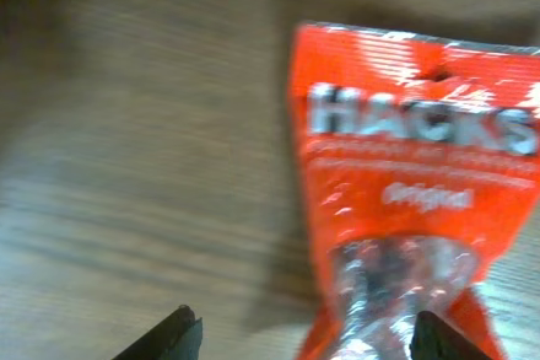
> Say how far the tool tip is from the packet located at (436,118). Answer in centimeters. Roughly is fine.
9
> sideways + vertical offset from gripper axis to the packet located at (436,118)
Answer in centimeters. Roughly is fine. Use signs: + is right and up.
[5, 3]
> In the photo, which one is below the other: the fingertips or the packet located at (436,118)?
the fingertips
